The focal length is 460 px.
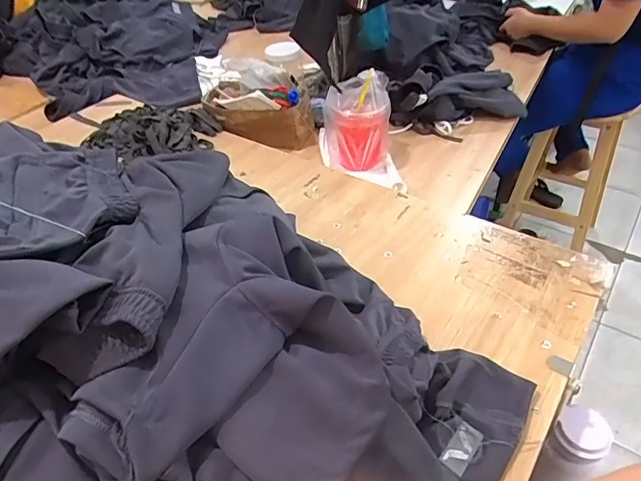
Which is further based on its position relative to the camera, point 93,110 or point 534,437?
point 93,110

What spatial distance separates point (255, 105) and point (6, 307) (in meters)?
0.715

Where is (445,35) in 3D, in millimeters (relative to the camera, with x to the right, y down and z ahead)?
(317, -518, 1176)

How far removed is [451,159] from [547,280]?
384 millimetres

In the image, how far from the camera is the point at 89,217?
42.3 cm

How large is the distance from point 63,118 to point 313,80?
24.80 inches

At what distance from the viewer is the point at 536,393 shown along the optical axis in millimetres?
516

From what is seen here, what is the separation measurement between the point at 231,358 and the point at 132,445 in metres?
0.090

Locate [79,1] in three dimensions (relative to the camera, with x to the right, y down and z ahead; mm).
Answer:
(-768, -758, 1477)

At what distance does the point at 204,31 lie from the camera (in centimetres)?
151.1

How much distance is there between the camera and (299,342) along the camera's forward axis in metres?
0.409

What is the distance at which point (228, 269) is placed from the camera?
15.96 inches

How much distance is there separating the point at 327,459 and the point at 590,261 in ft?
1.629

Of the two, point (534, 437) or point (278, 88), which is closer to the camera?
point (534, 437)

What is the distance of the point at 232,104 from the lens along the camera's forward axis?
3.221 ft

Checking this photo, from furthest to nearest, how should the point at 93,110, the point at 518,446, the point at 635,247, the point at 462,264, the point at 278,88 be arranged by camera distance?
the point at 635,247, the point at 93,110, the point at 278,88, the point at 462,264, the point at 518,446

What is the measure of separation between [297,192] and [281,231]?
0.411 m

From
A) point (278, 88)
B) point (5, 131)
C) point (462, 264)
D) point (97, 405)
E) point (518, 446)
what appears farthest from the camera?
point (278, 88)

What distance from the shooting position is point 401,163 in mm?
938

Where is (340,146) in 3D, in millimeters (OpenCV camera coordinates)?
(39, -186, 921)

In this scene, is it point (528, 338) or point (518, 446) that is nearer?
point (518, 446)

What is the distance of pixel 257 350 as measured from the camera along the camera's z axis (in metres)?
0.379

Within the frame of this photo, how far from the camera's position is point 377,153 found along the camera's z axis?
36.44 inches
